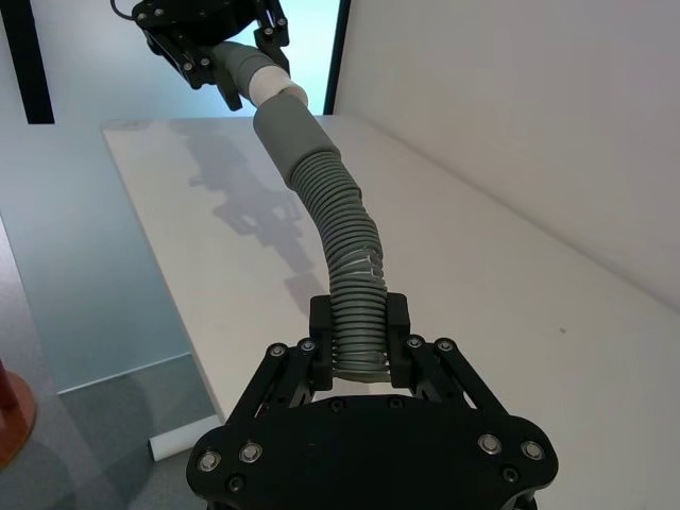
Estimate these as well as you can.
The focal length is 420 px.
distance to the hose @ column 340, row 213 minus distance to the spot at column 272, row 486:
4 inches
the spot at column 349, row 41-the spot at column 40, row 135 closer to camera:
The spot at column 40, row 135
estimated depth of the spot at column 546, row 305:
16 inches
